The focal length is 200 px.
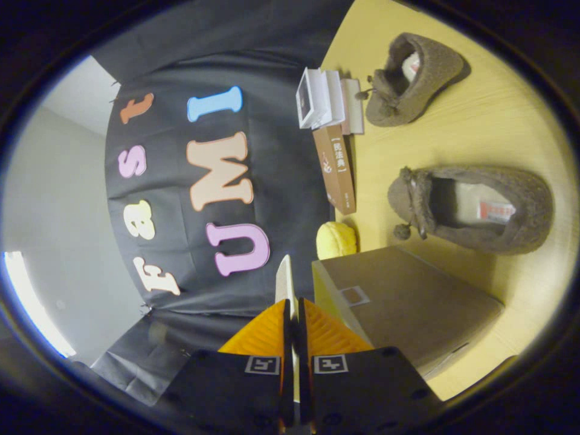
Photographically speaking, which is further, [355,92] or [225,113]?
[225,113]

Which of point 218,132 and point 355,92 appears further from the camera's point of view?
point 218,132

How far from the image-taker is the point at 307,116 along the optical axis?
1.653ft

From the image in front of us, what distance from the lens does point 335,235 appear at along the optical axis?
0.538 meters

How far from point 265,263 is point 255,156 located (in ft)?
1.995

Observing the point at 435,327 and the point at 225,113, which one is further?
the point at 225,113

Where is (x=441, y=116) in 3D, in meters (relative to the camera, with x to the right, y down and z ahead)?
(0.202, -0.160, 0.172)

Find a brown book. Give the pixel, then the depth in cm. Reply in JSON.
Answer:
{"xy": [335, 169], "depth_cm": 51.0}

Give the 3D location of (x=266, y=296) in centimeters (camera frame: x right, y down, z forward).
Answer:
(-14.0, 51.8, 104.3)

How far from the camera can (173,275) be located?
978 millimetres

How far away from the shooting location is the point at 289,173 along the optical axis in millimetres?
889

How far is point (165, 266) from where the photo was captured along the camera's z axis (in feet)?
3.165

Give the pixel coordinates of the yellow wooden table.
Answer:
[516,138]

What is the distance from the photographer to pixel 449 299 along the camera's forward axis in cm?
15.2

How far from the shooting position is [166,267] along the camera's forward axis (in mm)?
966

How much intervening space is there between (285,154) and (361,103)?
52.5 centimetres

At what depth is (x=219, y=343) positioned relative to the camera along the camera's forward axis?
0.747m

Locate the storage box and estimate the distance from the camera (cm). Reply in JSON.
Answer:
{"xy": [407, 301], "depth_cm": 17.4}

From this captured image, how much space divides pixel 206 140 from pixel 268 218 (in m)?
0.535

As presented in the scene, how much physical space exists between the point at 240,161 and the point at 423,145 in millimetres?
779
